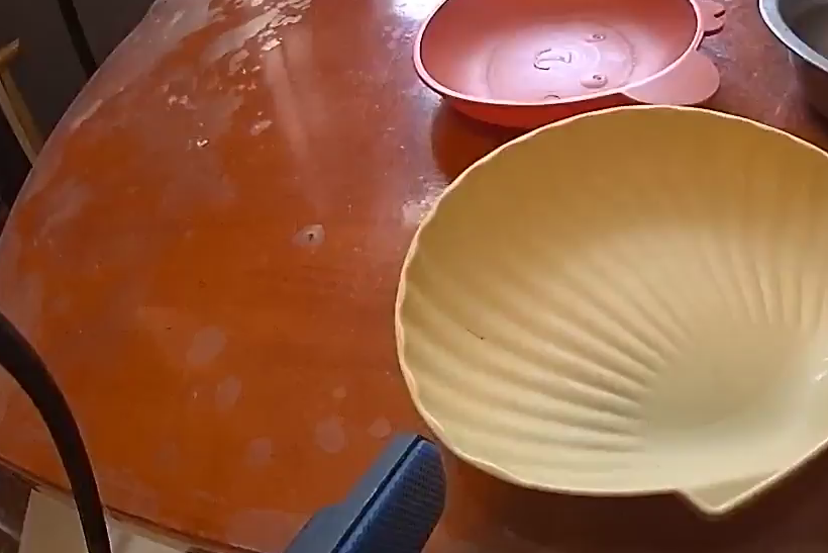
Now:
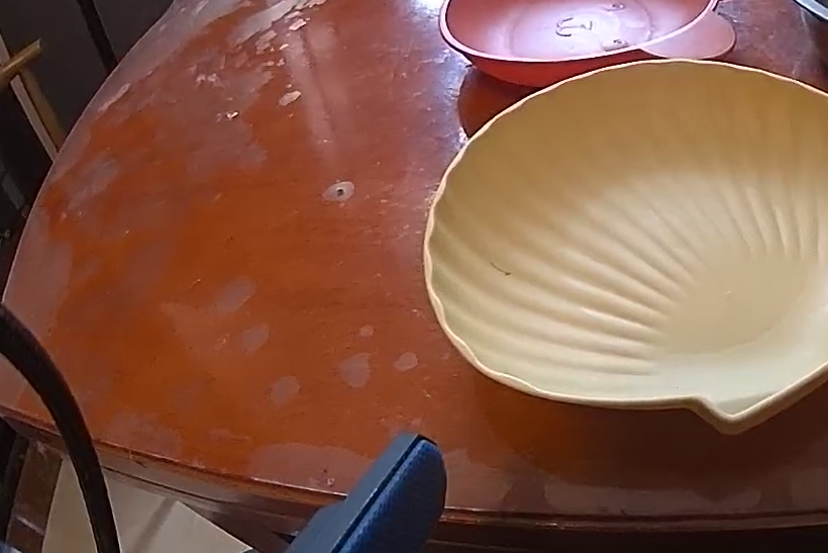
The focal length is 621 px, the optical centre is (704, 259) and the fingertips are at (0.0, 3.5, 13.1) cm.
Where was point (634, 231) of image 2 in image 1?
[614, 293]
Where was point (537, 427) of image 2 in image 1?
[517, 502]
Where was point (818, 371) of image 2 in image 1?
[803, 460]
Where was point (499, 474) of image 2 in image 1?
[478, 551]
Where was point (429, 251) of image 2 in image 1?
[401, 316]
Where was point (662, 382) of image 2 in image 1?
[645, 461]
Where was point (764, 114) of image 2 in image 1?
[751, 170]
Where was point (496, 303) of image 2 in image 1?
[472, 372]
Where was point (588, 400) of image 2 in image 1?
[567, 490]
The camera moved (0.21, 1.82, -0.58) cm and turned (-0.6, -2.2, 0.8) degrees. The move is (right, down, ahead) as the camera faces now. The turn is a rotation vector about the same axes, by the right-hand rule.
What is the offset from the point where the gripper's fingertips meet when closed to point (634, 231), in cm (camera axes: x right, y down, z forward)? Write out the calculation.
In image 1: (614, 293)
Lens distortion: small
Without the rotation = (614, 293) rotated by (0.6, 2.2, -0.8) degrees = (639, 287)
Shift in y = 287 - 231 = 56 px
Pixels from centre = 287 - 259 = 28 px
Depth = (focal length * move down - pixels from centre * move ahead) / shift = (621 * 1.82 - 28 * (-0.58)) / 56 = (1130.22 - (-16.24)) / 56 = 1146.46 / 56 = 20.5 cm
Right of the camera = (x - centre x) * depth / focal length = (634 - 704) * 20.5 / 621 = -2.3 cm
Down from the camera = (y - centre y) * depth / focal length = (231 - 259) * 20.5 / 621 = -0.9 cm
Offset = (right, down, depth) - fingertips = (-2.3, -0.9, 20.5) - (0.0, 3.5, 13.1) = (-2.3, -4.4, 7.4) cm
If I closed now, would that point be between the fingertips? no
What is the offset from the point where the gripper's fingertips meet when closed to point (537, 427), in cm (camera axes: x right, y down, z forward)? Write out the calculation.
In image 1: (517, 502)
Lens distortion: too large to triangulate
Depth ~ 16.0 cm
Right of the camera ~ -4.5 cm
Down from the camera ~ 4.5 cm
Offset = (right, down, depth) - fingertips = (-4.5, 4.5, 16.0) - (0.0, 3.5, 13.1) = (-4.5, 1.0, 2.9) cm
If I closed now, would that point be between the fingertips? no
